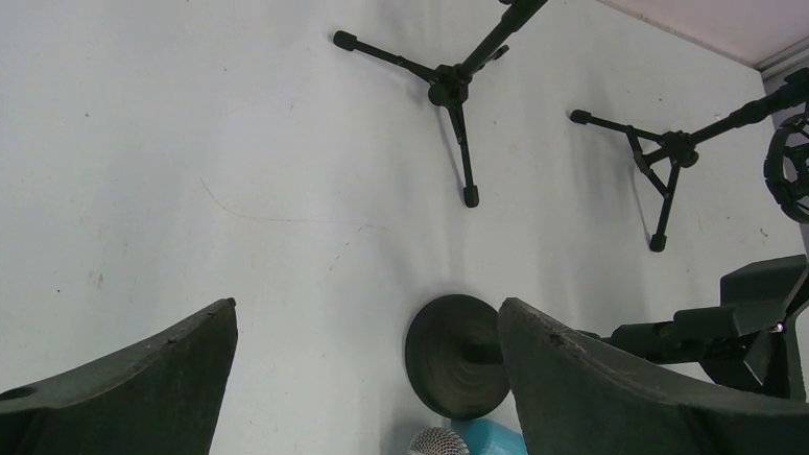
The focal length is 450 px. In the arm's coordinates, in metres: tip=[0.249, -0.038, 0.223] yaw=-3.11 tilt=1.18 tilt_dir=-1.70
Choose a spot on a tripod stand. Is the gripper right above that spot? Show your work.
Tripod stand: pixel (450, 78)
Where the gripper would land: (265, 350)
Gap right in the picture ≈ 0.155 m
Gap up in the picture ≈ 0.258 m
Picture right, in the arm's axes = (cos(yaw), sin(yaw)) = (cos(-3.11), sin(-3.11)) = (-1.000, -0.032)
Picture up, in the arm's axes = (-sin(yaw), cos(yaw)) = (0.032, -1.000)
Move = gap right * picture right + gap up * picture up = 0.155 * (-1.000, -0.032) + 0.258 * (0.032, -1.000) = (-0.147, -0.263) m
Target = tip + move = (0.249, -0.038) + (-0.147, -0.263) = (0.102, -0.301) m
Length of the move = sqrt((-0.147)^2 + (-0.263)^2) = 0.301 m
Lined up (within 0.02 m)? 0.301 >= 0.02, so no
